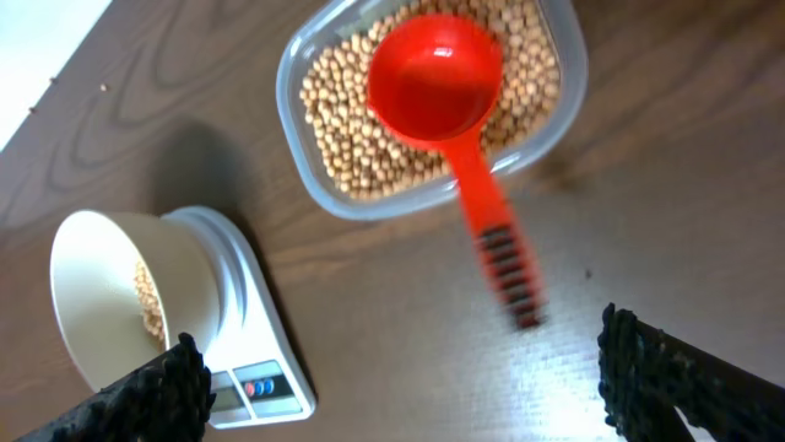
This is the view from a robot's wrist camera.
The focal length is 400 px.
**How do I reposition the tool tip sideways and up or down so it's aimed at the red plastic scoop? Measure in cm. No need to be exact.**
2 right, then 5 up

